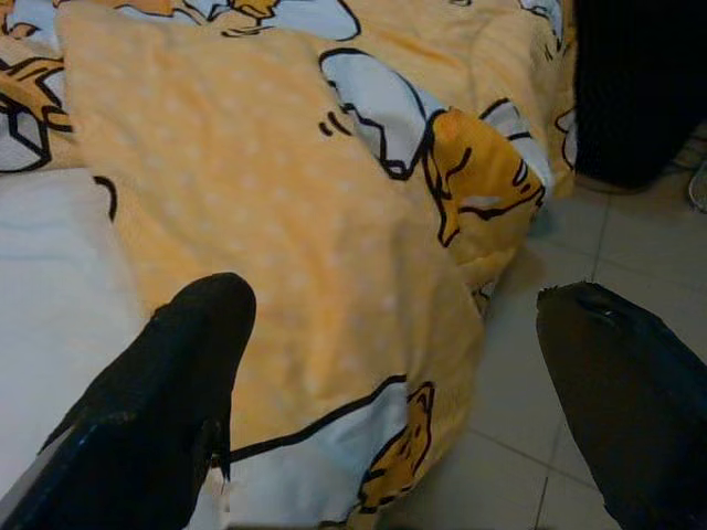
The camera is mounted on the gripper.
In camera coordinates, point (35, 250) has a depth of 0.321 meters.
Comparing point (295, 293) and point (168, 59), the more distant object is point (168, 59).
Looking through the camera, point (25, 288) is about 0.301 meters away.
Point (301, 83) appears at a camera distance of 0.350 meters.
